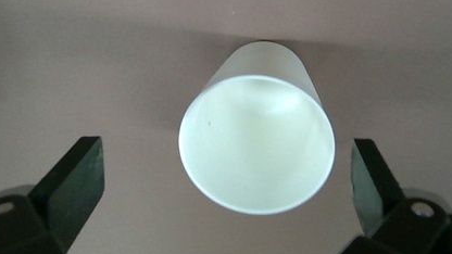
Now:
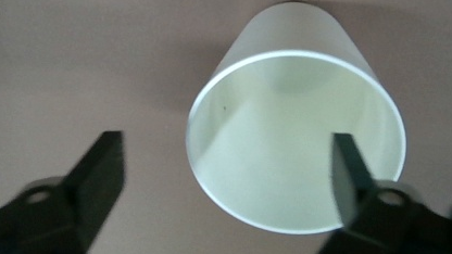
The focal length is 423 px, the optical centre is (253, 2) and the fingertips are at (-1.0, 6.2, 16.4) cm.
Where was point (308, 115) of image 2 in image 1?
[274, 131]
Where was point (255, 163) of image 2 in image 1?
[233, 166]
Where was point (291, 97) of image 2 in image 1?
[260, 117]
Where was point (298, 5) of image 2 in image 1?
[266, 44]
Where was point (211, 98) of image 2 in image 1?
[198, 114]
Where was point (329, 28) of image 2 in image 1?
[291, 62]
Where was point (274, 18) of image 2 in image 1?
[248, 53]
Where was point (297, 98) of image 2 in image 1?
[264, 118]
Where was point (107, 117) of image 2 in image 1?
[116, 136]
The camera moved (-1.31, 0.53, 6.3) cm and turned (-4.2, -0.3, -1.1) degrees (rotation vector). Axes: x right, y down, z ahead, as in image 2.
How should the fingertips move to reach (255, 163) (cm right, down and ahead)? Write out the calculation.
In image 1: (233, 166)
Lens distortion: small
Corrected for the turn = (233, 166) rotated by (4.2, 0.3, 1.1) degrees = (233, 131)
Disparity in y = 131 - 163 = -32 px
Pixels from centre = 131 - 2 = 129 px
Depth = (focal length * move down - pixels from centre * move ahead) / disparity = (423 * 0.53 - 129 * 6.3) / (-32) = (224.19 - 812.7) / (-32) = -588.51 / (-32) = 18.4 cm
Right of the camera = (x - centre x) * depth / focal length = (255 - 253) * 18.4 / 423 = 0.1 cm
Down from the camera = (y - centre y) * depth / focal length = (163 - 2) * 18.4 / 423 = 7.0 cm
From the fingertips = (right, down, depth) - fingertips = (0.1, 7.0, 18.4) - (-1.0, 6.2, 16.4) = (1.1, 0.8, 2.0) cm
Between the fingers? no
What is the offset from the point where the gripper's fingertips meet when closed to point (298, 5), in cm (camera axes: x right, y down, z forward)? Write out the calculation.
In image 1: (266, 44)
Lens distortion: small
Corrected for the turn = (266, 44) rotated by (4.2, 0.3, 1.1) degrees = (268, 13)
Disparity in x = 268 - 298 = -30 px
Pixels from centre = 268 - 253 = 15 px
Depth = (focal length * move right - pixels from centre * move ahead) / disparity = (423 * (-1.31) - 15 * 6.3) / (-30) = (-554.13 - 94.5) / (-30) = -648.63 / (-30) = 21.6 cm
Right of the camera = (x - centre x) * depth / focal length = (298 - 253) * 21.6 / 423 = 2.3 cm
Down from the camera = (y - centre y) * depth / focal length = (5 - 2) * 21.6 / 423 = 0.2 cm
From the fingertips = (right, down, depth) - fingertips = (2.3, 0.2, 21.6) - (-1.0, 6.2, 16.4) = (3.3, -6.0, 5.2) cm
Between the fingers? no
